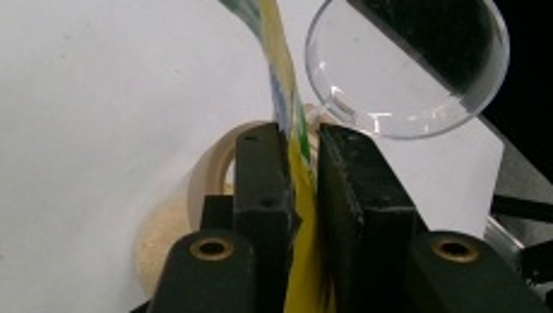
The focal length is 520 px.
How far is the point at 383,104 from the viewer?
0.770ft

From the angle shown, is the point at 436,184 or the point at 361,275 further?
the point at 436,184

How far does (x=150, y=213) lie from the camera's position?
0.942 ft

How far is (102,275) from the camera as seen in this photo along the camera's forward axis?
0.852ft

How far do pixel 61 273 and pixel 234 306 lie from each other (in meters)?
0.21

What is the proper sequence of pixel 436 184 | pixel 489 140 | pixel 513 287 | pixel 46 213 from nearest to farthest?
pixel 513 287, pixel 46 213, pixel 436 184, pixel 489 140

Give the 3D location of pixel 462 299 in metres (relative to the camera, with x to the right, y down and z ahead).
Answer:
(0.023, 0.018, 0.066)

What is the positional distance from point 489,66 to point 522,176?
1596 millimetres

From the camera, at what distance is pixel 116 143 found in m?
0.29

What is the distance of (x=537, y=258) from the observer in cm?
149.5

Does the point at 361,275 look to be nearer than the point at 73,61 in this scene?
Yes

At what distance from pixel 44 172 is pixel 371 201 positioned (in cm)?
22.9

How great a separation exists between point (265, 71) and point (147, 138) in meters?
0.11

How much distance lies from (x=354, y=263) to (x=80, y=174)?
22.6 cm

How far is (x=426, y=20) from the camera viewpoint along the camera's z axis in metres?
0.21

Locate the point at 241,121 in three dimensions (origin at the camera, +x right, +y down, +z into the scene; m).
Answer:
(-0.024, -0.023, 0.348)

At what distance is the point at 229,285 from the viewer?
67mm

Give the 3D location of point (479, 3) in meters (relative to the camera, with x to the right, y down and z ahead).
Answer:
(0.075, -0.057, 0.197)

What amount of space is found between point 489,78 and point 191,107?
18.3 centimetres

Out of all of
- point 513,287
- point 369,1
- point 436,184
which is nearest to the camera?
point 513,287

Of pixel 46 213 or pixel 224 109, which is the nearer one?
pixel 46 213

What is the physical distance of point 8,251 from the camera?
0.24 metres

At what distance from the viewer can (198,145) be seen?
32.3 centimetres
